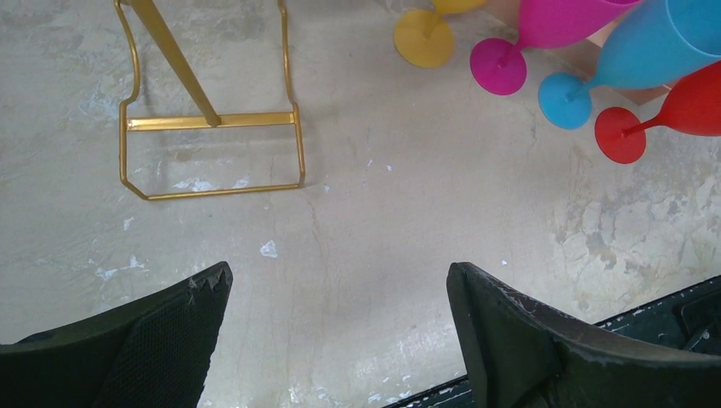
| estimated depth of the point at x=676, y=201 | 461 millimeters. |
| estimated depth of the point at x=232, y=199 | 363 millimeters. |
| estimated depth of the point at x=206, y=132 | 368 millimeters. |
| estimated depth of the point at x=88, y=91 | 355 millimeters. |
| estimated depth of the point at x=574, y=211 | 431 millimeters. |
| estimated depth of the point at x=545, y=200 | 426 millimeters. |
